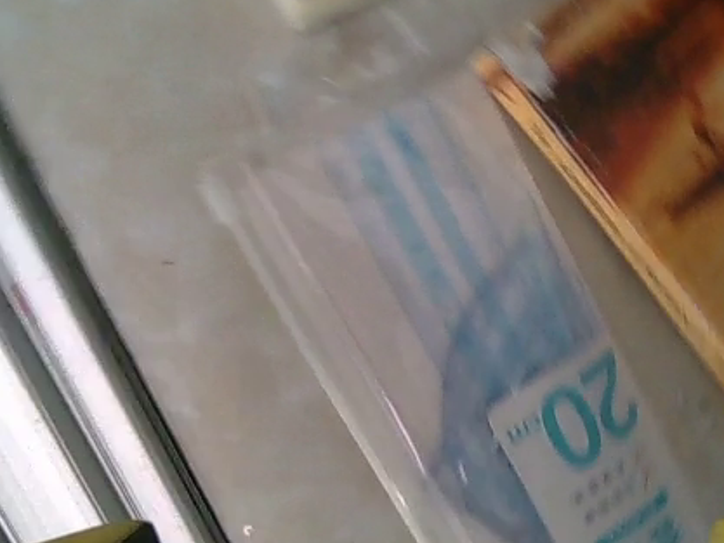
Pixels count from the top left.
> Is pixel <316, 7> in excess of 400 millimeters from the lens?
No
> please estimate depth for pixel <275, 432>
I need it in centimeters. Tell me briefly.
From where the picture was taken, pixel <275, 432> is about 18.5 centimeters away.
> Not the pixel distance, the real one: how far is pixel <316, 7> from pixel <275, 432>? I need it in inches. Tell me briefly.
The distance of pixel <316, 7> from pixel <275, 432> is about 4.4 inches.
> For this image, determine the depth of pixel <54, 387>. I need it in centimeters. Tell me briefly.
Pixel <54, 387> sits 18.0 centimeters from the camera.
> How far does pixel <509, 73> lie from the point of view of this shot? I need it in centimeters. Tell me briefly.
Pixel <509, 73> has a depth from the camera of 17.1 centimeters.
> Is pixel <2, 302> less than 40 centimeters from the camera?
Yes
